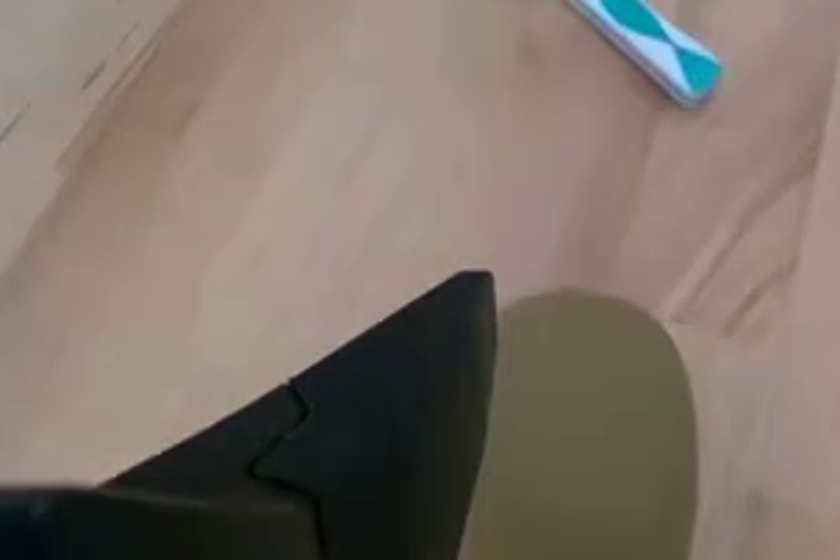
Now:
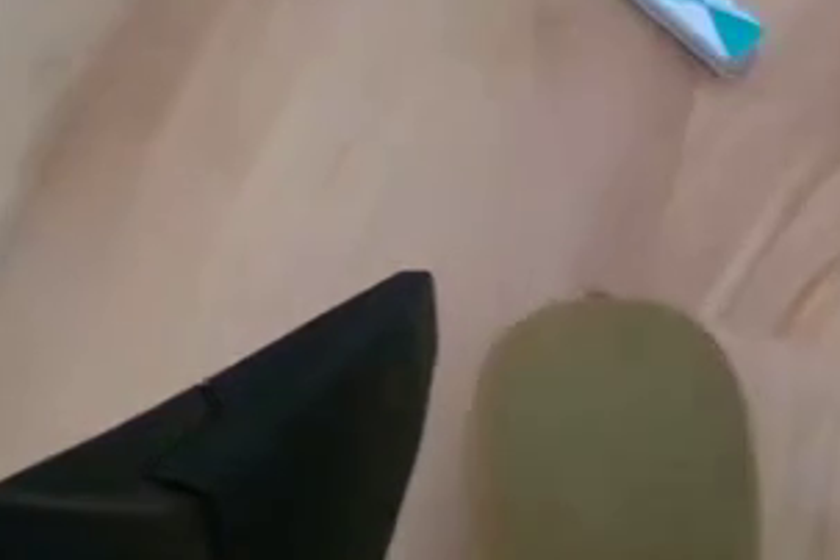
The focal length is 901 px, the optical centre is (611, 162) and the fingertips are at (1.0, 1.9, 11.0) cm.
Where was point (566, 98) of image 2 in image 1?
[548, 120]
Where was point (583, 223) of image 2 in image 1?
[559, 229]
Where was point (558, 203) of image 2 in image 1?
[538, 212]
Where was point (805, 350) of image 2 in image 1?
[749, 349]
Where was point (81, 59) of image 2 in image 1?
[115, 72]
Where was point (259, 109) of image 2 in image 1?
[276, 122]
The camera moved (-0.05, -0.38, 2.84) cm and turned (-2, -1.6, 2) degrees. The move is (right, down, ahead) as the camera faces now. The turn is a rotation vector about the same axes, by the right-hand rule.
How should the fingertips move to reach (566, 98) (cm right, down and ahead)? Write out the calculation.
Match in image 1: (548, 120)
Lens distortion: small
With the camera's turn undone = (548, 120) rotated by (2, 1.6, -2) degrees = (571, 90)
Shift in y = 90 - 98 = -8 px, too small to triangulate
Depth by eye ~ 22.1 cm
Right of the camera = (x - centre x) * depth / focal length = (566 - 611) * 22.1 / 901 = -1.1 cm
Down from the camera = (y - centre y) * depth / focal length = (98 - 162) * 22.1 / 901 = -1.6 cm
From the fingertips = (right, down, depth) - fingertips = (-1.1, -1.6, 22.1) - (1.0, 1.9, 11.0) = (-2.1, -3.5, 11.1) cm
Between the fingers? no
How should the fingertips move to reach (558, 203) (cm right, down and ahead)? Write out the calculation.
Match in image 1: (538, 212)
Lens distortion: small, but the parallax is too slight for a reliable depth
Depth by eye ~ 20.8 cm
Right of the camera = (x - centre x) * depth / focal length = (558 - 611) * 20.8 / 901 = -1.2 cm
Down from the camera = (y - centre y) * depth / focal length = (203 - 162) * 20.8 / 901 = 0.9 cm
From the fingertips = (right, down, depth) - fingertips = (-1.2, 0.9, 20.8) - (1.0, 1.9, 11.0) = (-2.2, -1.0, 9.8) cm
Between the fingers? no
